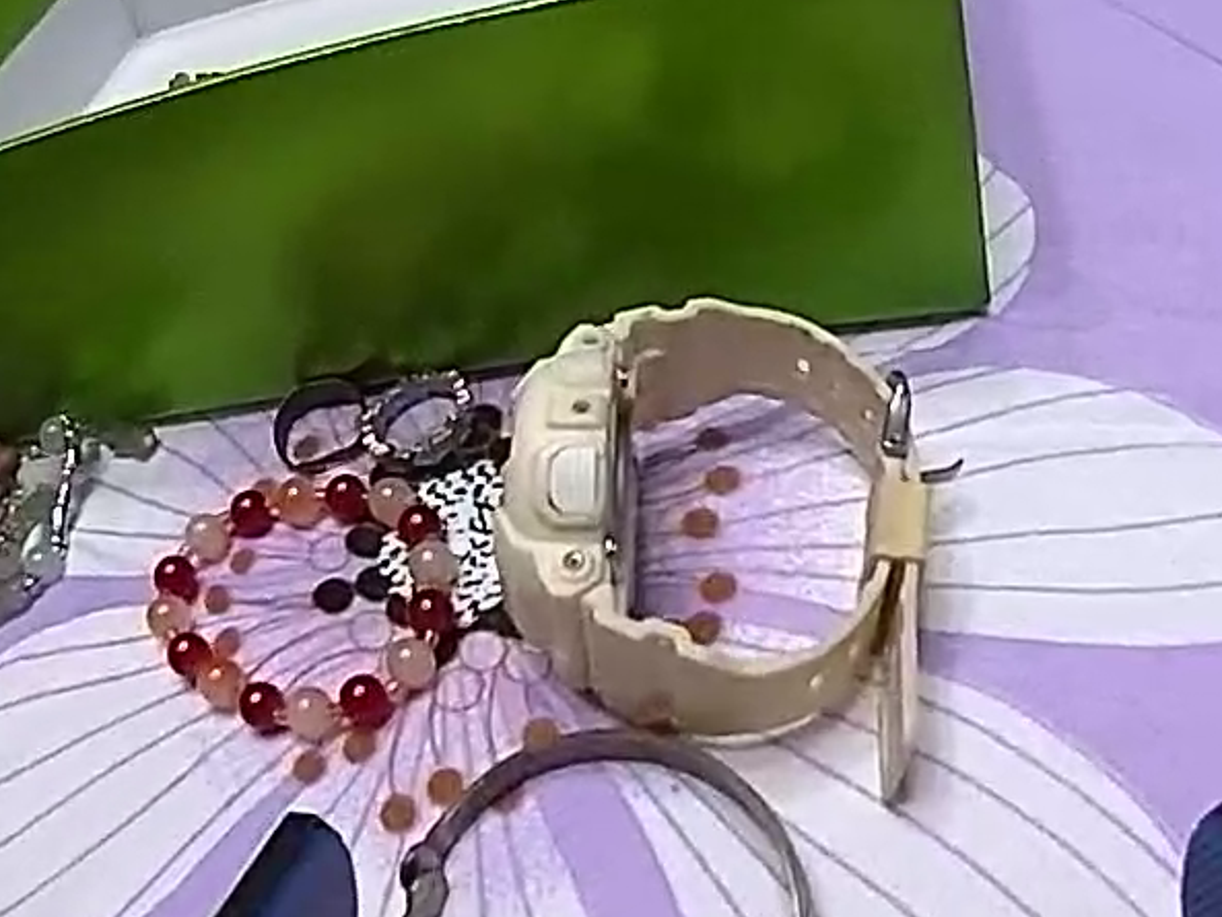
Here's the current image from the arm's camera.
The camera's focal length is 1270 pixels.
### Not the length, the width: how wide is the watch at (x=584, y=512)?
5.6 cm

